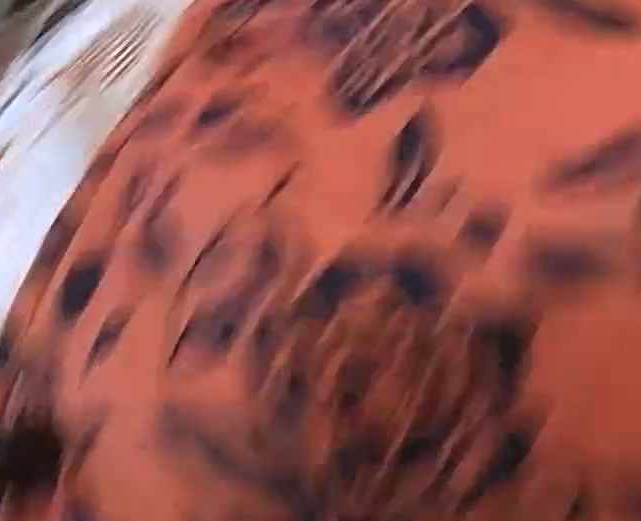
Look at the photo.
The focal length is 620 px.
[request] If I drew a straight line from the point at column 129, row 168 to the point at column 18, row 154, how long would it be?
a. 4.2 centimetres
b. 18.6 centimetres
c. 8.9 centimetres
[reply] b. 18.6 centimetres
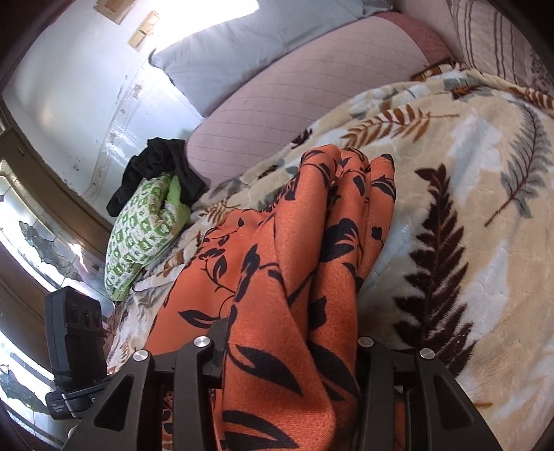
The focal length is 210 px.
[request] If I drew a straight line from the point at column 435, row 159 to the point at column 243, row 320, how long would it be?
a. 12.5 centimetres
b. 22.7 centimetres
c. 74.6 centimetres
d. 41.2 centimetres
[reply] b. 22.7 centimetres
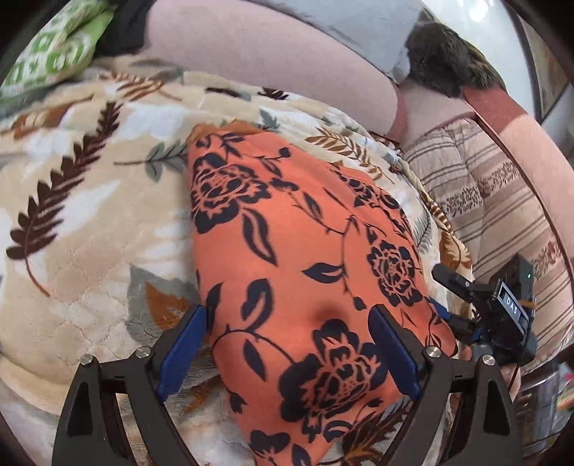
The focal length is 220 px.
[request] If I drew a straight line from the point at column 386, row 144 to the point at column 210, row 83, how long would it be?
a. 25.6 centimetres
b. 44.7 centimetres
[reply] b. 44.7 centimetres
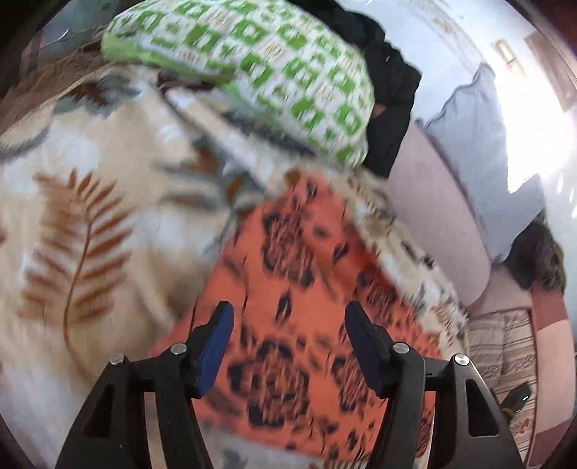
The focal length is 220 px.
[request] If I drew a straight line from the point at column 250, row 239 to the point at column 443, row 157, how long would it be?
a. 29.8 centimetres
b. 56.8 centimetres
c. 206.4 centimetres
d. 108.2 centimetres
[reply] b. 56.8 centimetres
